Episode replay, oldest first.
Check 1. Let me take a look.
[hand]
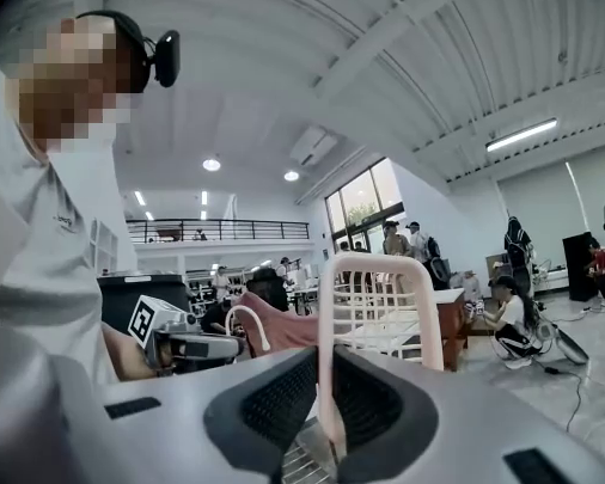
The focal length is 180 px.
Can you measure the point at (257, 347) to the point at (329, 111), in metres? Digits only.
2.11
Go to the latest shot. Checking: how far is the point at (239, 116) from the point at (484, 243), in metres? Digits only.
6.71
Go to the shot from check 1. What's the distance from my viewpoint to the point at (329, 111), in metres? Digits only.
1.51
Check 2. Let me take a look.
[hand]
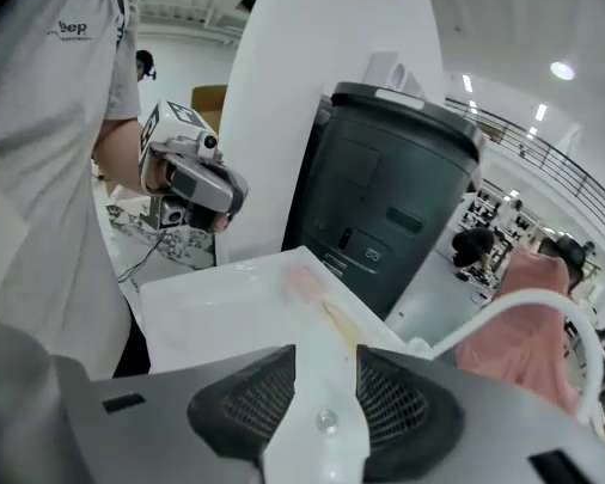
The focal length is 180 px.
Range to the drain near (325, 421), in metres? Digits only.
0.21
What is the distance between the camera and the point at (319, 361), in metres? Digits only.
0.31
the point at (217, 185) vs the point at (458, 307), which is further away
point at (458, 307)
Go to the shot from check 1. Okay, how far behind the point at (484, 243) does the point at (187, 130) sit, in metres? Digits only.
1.63
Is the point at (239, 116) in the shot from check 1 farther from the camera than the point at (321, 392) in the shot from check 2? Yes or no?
Yes.
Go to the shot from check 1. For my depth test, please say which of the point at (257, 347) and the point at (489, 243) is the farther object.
point at (489, 243)
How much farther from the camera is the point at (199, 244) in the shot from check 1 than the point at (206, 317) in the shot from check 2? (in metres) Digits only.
5.20
